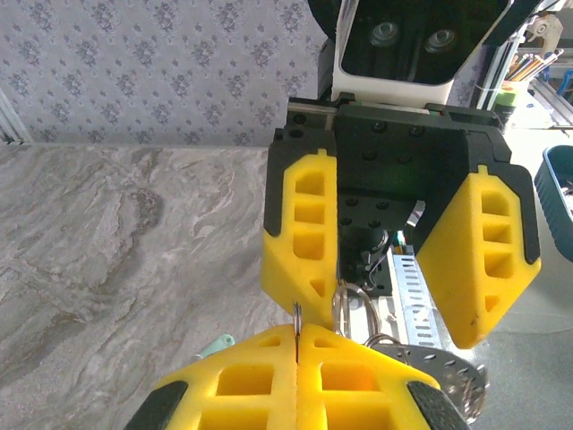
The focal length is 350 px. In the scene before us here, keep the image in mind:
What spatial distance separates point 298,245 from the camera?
124mm

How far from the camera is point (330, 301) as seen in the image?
0.111 m

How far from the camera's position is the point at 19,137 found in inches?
31.86

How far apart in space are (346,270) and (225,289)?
172 millimetres

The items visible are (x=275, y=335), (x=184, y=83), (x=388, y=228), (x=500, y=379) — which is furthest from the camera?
(x=184, y=83)

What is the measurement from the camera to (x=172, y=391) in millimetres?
62

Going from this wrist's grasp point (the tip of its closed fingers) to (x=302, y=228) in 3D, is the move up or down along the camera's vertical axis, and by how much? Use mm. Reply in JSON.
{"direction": "up", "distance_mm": 31}

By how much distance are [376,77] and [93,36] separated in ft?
2.369

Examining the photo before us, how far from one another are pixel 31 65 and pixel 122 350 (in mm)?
637

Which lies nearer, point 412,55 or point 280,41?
point 412,55

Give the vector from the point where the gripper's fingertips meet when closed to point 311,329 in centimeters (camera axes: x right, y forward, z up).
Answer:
(0.4, -0.7, 0.7)

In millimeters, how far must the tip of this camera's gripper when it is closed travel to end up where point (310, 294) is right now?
22

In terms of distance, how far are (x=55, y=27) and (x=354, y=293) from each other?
723mm

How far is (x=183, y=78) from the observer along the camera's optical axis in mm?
710

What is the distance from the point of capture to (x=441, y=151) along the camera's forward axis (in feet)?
0.503

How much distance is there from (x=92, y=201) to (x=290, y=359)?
64.9 cm

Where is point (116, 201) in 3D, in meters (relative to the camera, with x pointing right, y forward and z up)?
(-0.306, 0.614, 0.026)

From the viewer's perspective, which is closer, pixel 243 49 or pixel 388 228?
pixel 388 228

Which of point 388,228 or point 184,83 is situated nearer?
point 388,228

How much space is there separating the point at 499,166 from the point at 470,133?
1.8 centimetres

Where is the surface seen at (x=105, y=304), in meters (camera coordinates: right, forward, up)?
(-0.251, 0.470, -0.119)

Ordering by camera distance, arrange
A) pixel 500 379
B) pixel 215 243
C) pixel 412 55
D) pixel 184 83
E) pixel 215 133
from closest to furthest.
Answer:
pixel 412 55
pixel 500 379
pixel 215 243
pixel 184 83
pixel 215 133

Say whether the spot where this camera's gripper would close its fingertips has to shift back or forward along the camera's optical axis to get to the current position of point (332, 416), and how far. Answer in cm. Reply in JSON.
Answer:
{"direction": "back", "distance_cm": 3.5}

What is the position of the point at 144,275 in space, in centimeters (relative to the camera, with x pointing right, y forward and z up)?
(-21.0, 50.2, -8.6)

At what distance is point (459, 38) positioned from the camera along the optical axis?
0.116 m

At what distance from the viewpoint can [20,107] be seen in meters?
0.777

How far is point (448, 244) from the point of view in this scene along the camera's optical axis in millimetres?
143
